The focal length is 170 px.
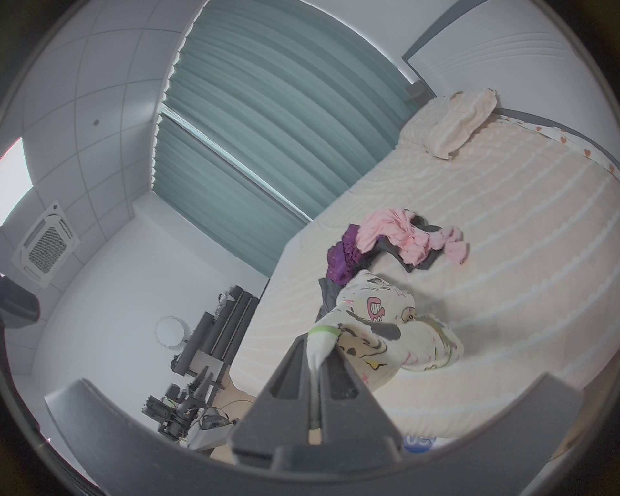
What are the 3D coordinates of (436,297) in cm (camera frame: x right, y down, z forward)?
(28.6, 11.1, 31.3)

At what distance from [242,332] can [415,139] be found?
2.961m

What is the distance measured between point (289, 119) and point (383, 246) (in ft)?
5.028

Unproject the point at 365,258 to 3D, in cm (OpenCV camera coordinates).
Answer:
(19.5, 3.6, 56.5)

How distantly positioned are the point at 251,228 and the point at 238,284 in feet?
3.431

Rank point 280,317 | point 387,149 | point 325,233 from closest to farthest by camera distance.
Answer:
point 280,317 → point 325,233 → point 387,149

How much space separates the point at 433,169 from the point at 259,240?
2360mm

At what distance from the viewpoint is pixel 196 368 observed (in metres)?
1.885

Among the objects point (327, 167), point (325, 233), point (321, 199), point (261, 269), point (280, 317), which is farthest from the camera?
point (261, 269)

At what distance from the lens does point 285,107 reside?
4.113 ft

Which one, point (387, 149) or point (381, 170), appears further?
point (387, 149)

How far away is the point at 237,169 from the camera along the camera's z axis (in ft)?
5.808

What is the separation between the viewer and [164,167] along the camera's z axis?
74.23 inches

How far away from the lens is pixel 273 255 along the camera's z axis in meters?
2.700

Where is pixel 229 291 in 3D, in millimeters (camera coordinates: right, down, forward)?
(-1375, 737, 2651)

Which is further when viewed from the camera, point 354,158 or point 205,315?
point 205,315

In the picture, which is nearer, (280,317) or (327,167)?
(280,317)

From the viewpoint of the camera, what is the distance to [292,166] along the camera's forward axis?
165.7 centimetres

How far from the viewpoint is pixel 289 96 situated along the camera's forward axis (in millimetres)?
1176

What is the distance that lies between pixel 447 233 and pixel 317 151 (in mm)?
1500

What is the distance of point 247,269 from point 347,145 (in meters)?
2.534

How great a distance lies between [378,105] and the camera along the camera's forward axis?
3.618ft

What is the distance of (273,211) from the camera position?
208.6 cm
